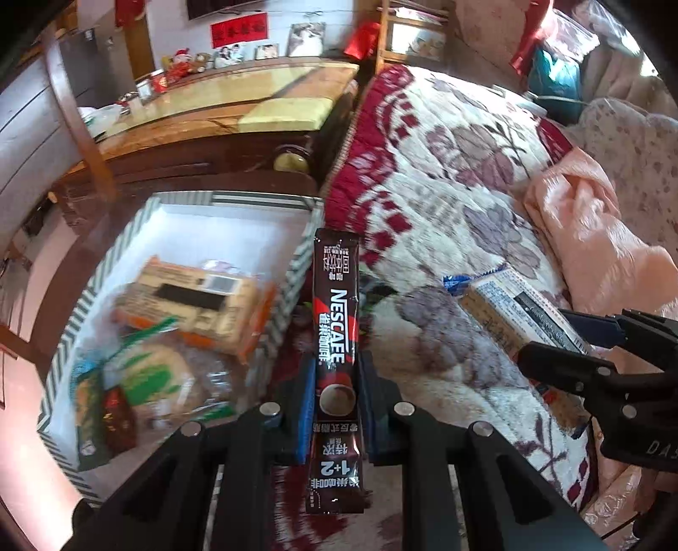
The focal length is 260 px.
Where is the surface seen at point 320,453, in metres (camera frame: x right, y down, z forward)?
(-0.006, 0.068, 0.095)

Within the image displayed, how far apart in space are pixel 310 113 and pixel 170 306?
45.1 centimetres

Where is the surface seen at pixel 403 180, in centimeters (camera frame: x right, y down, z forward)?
(9.2, -15.3, 32.4)

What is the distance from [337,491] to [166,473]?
73 mm

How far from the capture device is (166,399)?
112 mm

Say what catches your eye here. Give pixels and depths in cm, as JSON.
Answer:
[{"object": "coffee stick", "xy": [337, 339], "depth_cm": 11.7}, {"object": "box", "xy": [191, 212], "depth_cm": 26.6}, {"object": "wooden table", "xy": [220, 106], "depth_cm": 48.4}, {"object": "blanket", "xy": [466, 178], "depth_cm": 36.4}]

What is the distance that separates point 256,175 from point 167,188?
15.4 centimetres

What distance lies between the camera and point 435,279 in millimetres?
238

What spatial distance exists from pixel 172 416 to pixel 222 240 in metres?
0.186

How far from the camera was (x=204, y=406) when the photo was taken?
0.125 meters

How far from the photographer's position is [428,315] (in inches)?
8.46

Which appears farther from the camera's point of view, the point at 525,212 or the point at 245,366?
the point at 525,212

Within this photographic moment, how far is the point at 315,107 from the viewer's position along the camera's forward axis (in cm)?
44.0

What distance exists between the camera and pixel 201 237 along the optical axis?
251 mm

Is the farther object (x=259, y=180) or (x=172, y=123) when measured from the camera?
(x=172, y=123)

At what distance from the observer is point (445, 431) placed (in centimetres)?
6.9

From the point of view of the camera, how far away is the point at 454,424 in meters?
0.168

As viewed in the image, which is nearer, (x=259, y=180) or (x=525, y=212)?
(x=259, y=180)
